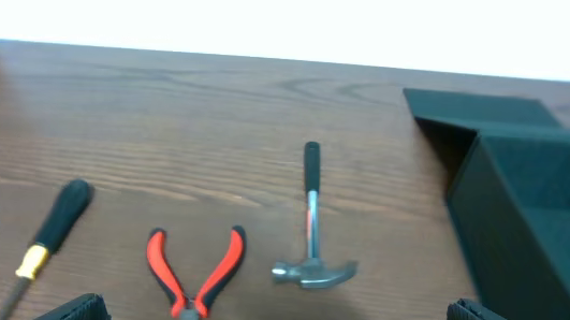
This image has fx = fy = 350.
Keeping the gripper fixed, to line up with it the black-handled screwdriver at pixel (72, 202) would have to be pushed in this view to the right.
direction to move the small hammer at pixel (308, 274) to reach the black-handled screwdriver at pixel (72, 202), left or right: left
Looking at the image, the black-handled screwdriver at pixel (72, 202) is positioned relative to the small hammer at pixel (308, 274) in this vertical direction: up.
